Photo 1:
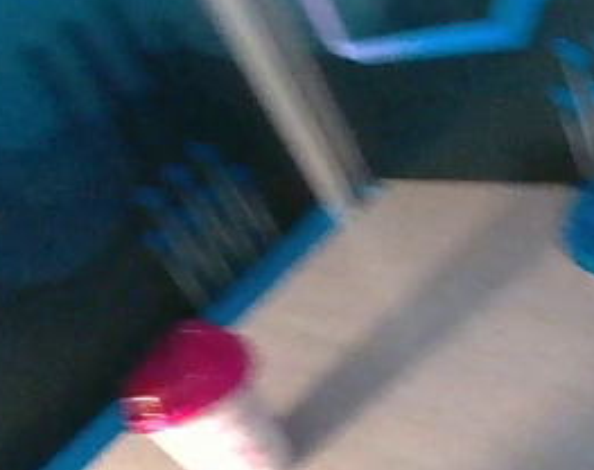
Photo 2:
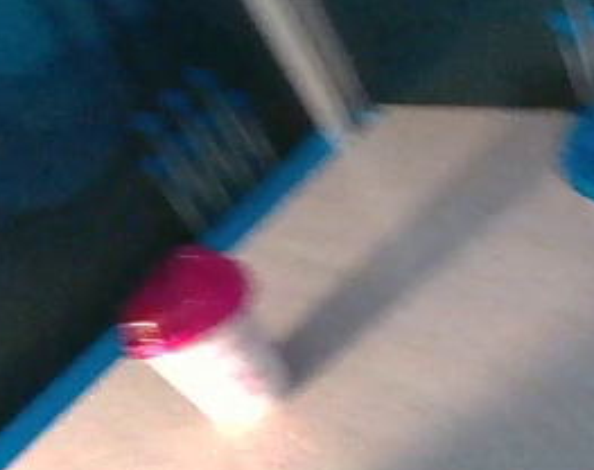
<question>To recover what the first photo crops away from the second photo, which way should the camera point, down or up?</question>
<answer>Down</answer>
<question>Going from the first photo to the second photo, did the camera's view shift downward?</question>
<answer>Yes</answer>
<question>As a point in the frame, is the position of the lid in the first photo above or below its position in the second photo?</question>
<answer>Below</answer>
